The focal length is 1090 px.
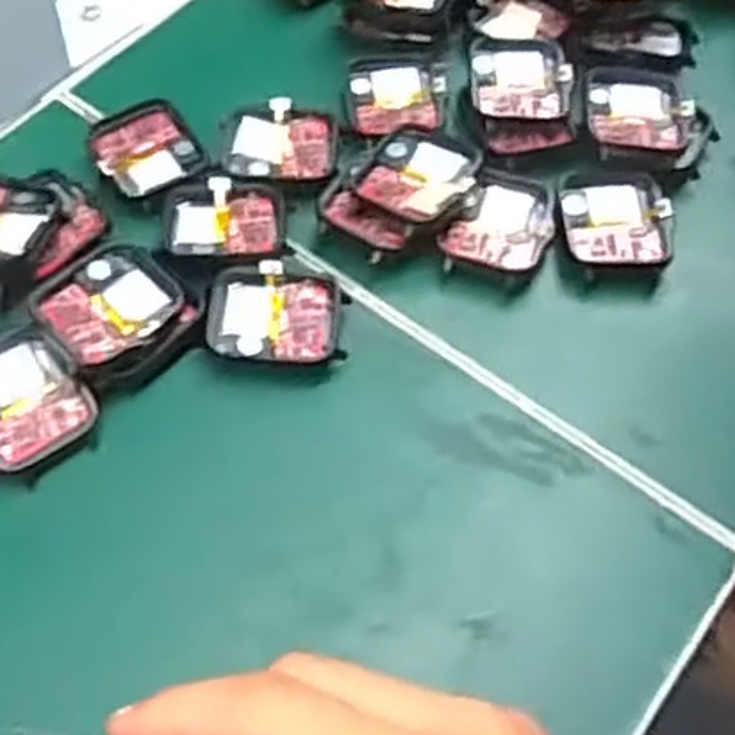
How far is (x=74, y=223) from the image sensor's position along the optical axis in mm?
370

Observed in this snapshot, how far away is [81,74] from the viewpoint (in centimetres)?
42.6

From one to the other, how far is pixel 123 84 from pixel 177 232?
0.297 feet

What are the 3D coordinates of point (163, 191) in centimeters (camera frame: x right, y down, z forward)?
(-7.4, -6.3, 38.6)

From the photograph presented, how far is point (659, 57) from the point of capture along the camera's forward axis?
1.393 feet

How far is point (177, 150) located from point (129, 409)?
106 millimetres

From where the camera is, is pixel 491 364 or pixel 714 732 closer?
pixel 491 364

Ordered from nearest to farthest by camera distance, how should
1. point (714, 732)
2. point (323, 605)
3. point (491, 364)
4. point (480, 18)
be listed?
point (323, 605) < point (491, 364) < point (480, 18) < point (714, 732)

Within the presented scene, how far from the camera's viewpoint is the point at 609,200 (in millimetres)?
394

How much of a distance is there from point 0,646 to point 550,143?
0.252 meters

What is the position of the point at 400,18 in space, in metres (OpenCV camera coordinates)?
(0.013, -0.138, 0.422)

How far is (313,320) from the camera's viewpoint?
14.22 inches

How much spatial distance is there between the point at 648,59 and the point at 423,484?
198 millimetres

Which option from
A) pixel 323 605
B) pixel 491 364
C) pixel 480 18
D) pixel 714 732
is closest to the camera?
pixel 323 605

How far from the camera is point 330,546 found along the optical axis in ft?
1.089

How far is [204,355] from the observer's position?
0.355m

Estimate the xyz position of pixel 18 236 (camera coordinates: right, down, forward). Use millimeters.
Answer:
(-118, -44, 360)

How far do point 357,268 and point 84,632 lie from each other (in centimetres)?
14.7

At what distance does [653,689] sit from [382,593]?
0.077m

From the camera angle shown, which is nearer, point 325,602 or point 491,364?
point 325,602

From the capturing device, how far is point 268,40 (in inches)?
17.36

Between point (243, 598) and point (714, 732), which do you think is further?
point (714, 732)

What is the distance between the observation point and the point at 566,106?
406mm
